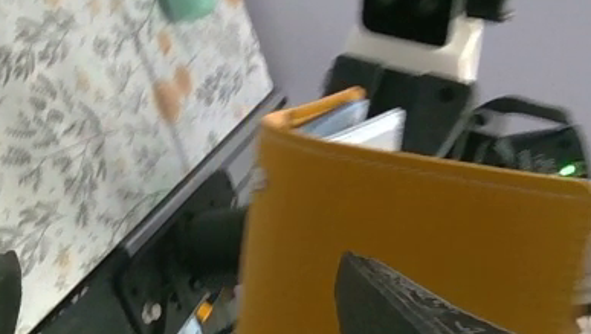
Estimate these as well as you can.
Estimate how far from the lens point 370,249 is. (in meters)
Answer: I'd estimate 0.17 m.
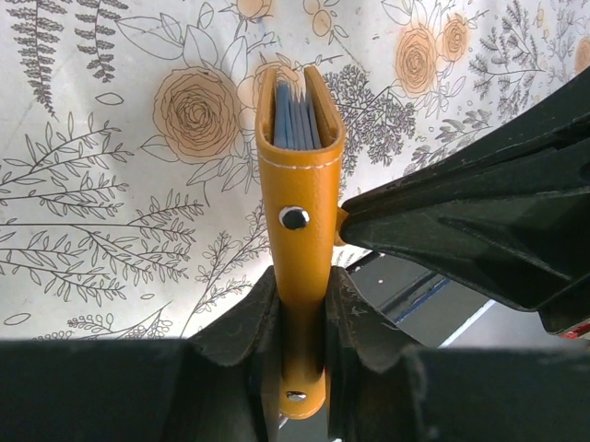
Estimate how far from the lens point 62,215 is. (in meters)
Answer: I'd estimate 0.15 m.
